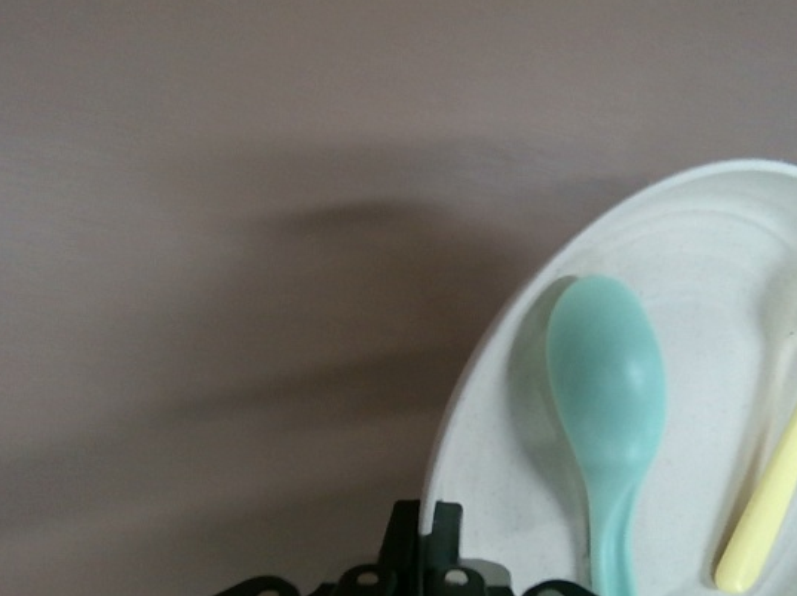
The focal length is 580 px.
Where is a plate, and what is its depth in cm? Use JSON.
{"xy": [742, 255], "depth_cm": 17.7}
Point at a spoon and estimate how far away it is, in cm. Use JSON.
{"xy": [603, 356], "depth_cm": 15.1}
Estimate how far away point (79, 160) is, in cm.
19.4
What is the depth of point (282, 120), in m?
0.22
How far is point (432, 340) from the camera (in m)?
0.26
